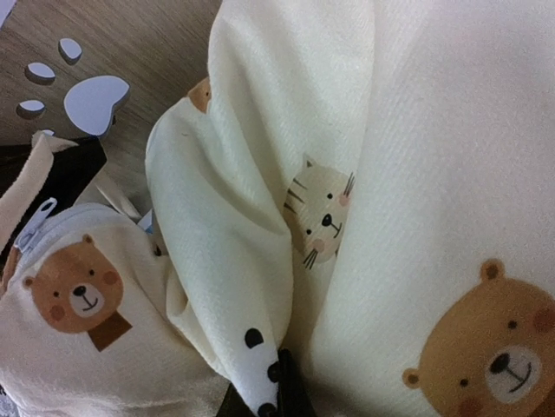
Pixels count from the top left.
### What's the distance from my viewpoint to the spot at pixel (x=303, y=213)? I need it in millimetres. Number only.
98

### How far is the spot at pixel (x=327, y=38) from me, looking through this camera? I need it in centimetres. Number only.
8.4

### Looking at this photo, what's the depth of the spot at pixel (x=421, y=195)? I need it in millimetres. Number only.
61

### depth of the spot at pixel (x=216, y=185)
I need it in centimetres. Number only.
9.4

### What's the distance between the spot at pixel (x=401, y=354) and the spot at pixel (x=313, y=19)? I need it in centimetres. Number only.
10.2

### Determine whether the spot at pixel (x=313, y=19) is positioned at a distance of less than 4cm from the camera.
nope

